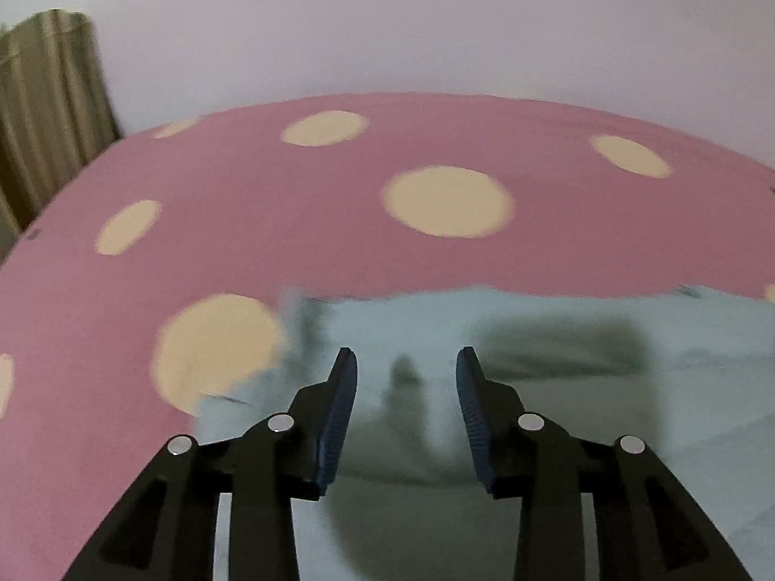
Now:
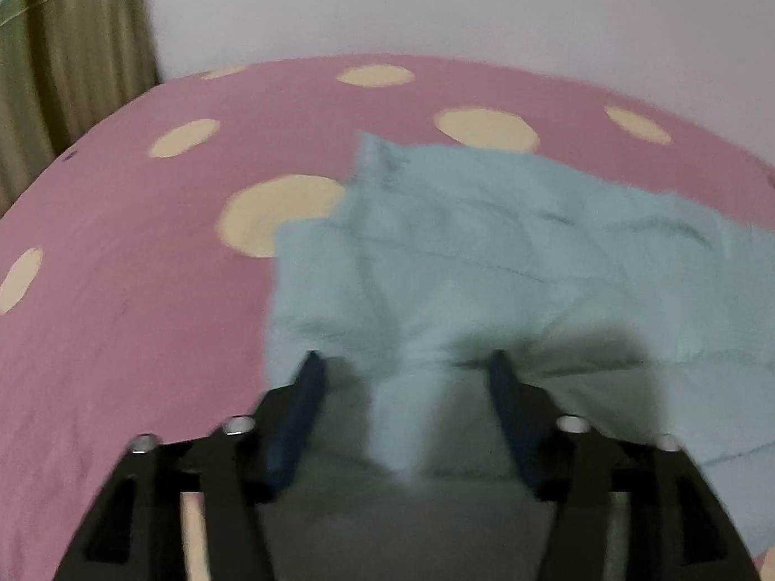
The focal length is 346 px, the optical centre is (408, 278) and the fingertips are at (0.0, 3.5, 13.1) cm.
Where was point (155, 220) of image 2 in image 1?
[101, 347]
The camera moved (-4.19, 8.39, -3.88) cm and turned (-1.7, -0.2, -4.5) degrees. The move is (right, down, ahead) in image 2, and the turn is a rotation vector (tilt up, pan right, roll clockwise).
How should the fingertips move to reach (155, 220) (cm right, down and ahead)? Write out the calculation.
Match in image 1: (101, 347)
Lens distortion: too large to triangulate
Depth by eye ≈ 24.4 cm
Right of the camera ≈ -22.5 cm
Down from the camera ≈ -5.2 cm
Offset = (right, down, depth) - fingertips = (-22.5, -5.2, 24.4) - (0.0, 3.5, 13.1) = (-22.5, -8.7, 11.3) cm
Would the fingertips close on that exact spot? no
